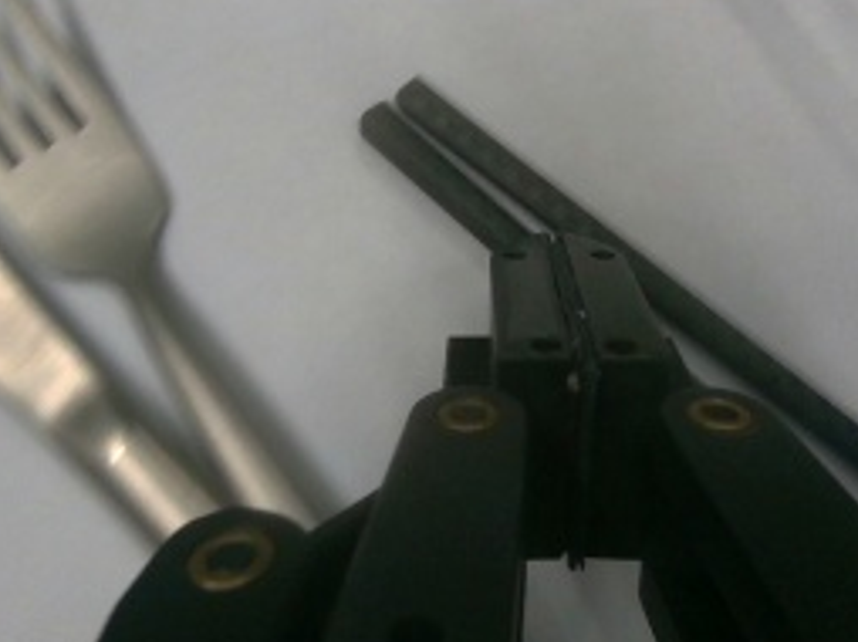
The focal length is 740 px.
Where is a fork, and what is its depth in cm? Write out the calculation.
Position in the image: (25, 106)
Edges: (41, 258), (161, 176)
Span in the image = sqrt((161 - 41)^2 + (258 - 176)^2) = 145 px
Actual span ≈ 2.2 cm
Distance from the camera = focal length * actual span / span in the image = 740 * 2.2 / 145 = 11.2 cm
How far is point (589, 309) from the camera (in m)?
0.082
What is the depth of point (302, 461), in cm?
10.6
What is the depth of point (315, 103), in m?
0.127
